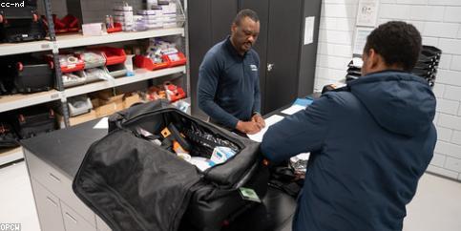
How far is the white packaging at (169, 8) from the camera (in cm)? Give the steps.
Edge pixels: (161, 7), (176, 7)
Real span ≈ 18.3 cm
Span in the image = 176 − 161 = 15 px
Focal length ≈ 330 px
Distance from the camera = focal length × real span / span in the image = 330 × 18.3 / 15 = 402.6 cm
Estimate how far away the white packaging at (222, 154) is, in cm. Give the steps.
Edge pixels: (211, 164), (233, 149)
Real span ≈ 11.0 cm
Span in the image = √((233 − 211)² + (164 − 149)²) = 27 px
Distance from the camera = focal length × real span / span in the image = 330 × 11.0 / 27 = 134.4 cm
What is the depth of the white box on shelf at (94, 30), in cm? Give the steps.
Edge pixels: (81, 30), (106, 28)
Real span ≈ 24.9 cm
Span in the image = √((106 − 81)² + (30 − 28)²) = 25 px
Distance from the camera = focal length × real span / span in the image = 330 × 24.9 / 25 = 328.7 cm
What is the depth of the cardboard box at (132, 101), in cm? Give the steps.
Edge pixels: (123, 105), (140, 97)
Real span ≈ 23.4 cm
Span in the image = √((140 − 123)² + (105 − 97)²) = 19 px
Distance from the camera = focal length × real span / span in the image = 330 × 23.4 / 19 = 406.4 cm
